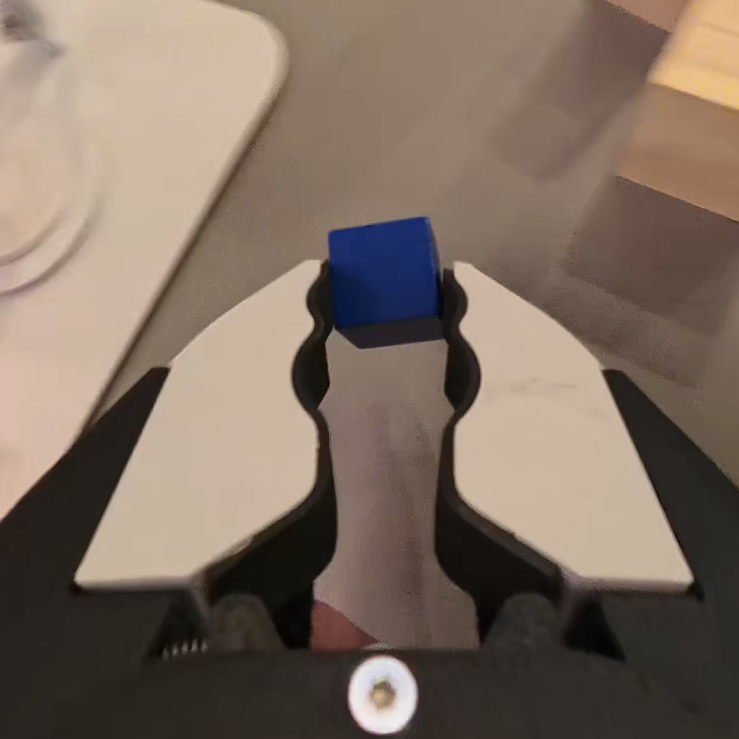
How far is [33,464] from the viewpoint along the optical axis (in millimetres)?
212

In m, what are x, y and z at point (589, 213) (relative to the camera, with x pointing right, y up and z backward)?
(0.076, 0.055, -0.181)

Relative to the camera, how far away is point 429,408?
0.606 ft

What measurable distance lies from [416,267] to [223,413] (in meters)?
0.061

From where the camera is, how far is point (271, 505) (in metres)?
0.073

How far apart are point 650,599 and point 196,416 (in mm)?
64

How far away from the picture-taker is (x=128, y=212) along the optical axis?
8.64 inches

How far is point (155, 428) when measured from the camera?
83mm

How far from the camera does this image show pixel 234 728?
51 millimetres

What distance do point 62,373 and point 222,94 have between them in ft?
0.418

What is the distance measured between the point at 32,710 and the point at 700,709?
63 mm

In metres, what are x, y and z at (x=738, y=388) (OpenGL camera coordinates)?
(0.112, -0.005, -0.164)

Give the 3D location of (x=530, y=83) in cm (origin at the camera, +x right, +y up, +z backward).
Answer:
(6.0, 10.8, -19.3)

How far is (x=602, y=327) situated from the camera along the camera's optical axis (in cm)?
17.5

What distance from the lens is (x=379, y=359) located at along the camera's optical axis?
0.626 ft

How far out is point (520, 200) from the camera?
0.187 m
